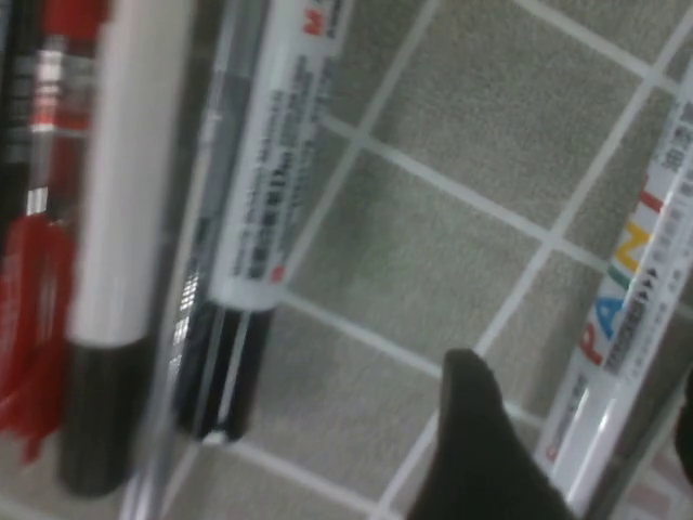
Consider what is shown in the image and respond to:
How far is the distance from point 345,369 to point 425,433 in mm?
27

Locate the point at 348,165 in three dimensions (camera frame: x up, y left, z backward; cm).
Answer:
(2.4, -0.2, -15.4)

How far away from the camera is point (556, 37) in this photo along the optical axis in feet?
0.486

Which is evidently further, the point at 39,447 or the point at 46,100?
the point at 39,447

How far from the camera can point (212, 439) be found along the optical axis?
159 mm

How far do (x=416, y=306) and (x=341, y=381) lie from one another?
28 mm

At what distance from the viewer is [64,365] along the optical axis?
0.510 feet

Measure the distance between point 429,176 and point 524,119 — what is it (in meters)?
0.025

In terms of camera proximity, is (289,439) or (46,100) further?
(289,439)

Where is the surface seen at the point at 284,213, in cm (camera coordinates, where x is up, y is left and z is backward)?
(1.2, 1.2, -14.6)

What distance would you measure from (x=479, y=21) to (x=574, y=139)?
1.38 inches

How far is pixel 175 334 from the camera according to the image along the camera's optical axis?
15.4 cm

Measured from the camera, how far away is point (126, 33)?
0.133 metres

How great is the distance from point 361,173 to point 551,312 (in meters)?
0.058

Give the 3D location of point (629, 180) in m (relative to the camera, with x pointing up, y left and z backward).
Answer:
(0.020, -0.068, -0.155)

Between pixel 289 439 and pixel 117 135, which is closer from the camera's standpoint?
pixel 117 135

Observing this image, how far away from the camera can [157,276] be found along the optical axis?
0.494 ft

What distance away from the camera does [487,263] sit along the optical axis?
0.527 ft

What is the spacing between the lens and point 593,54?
14.9 cm

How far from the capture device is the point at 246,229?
0.147m

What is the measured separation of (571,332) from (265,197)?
0.271 feet
